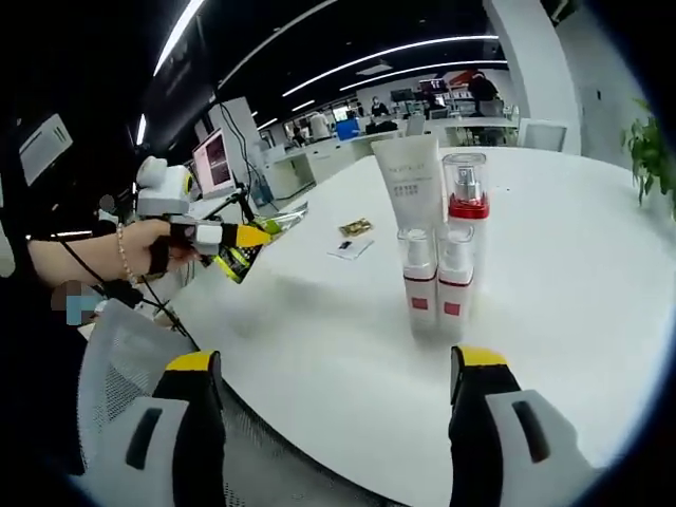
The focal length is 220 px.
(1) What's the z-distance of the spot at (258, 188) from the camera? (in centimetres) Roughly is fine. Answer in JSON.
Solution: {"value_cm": 369}
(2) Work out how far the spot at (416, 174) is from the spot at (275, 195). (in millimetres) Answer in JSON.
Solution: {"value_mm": 3819}
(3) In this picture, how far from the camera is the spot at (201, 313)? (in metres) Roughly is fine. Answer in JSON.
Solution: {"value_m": 0.39}
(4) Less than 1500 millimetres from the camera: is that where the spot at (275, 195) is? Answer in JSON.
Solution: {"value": false}
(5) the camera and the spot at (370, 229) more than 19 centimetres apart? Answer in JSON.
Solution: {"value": true}
